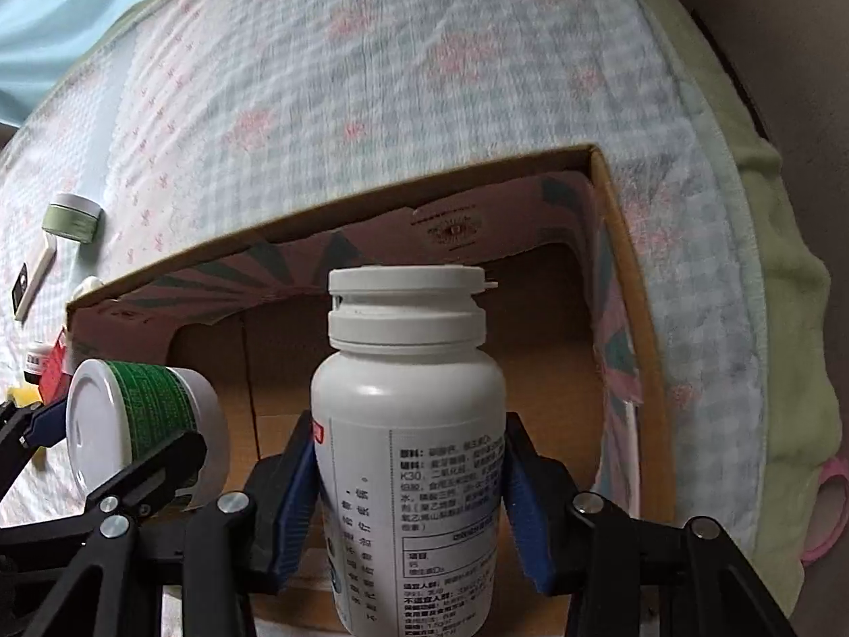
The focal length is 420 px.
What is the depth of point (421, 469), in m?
0.082
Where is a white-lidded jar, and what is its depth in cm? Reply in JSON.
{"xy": [123, 410], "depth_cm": 12.1}
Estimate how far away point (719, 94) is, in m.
0.198
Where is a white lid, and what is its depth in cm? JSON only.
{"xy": [385, 306], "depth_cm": 9.0}
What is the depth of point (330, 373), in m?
0.092
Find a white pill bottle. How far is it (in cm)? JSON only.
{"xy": [407, 404], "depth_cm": 8.2}
